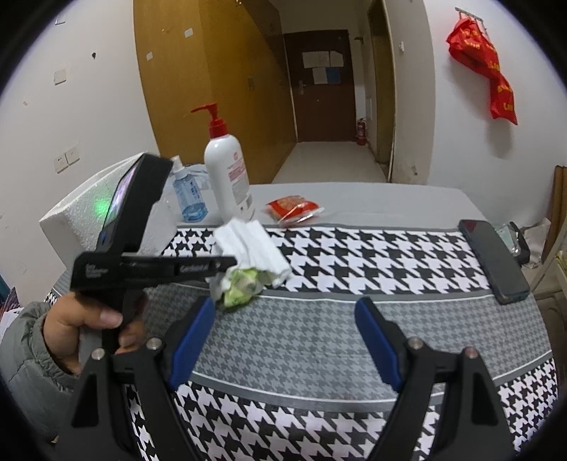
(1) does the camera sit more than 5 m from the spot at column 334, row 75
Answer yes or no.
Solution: No.
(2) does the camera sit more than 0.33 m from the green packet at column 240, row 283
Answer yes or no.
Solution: No.
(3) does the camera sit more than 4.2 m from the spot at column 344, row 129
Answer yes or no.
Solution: No.
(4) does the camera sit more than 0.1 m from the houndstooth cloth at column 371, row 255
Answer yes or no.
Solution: Yes.
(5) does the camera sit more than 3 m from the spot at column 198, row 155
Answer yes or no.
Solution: No.
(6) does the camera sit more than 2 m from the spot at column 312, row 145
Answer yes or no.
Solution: Yes.
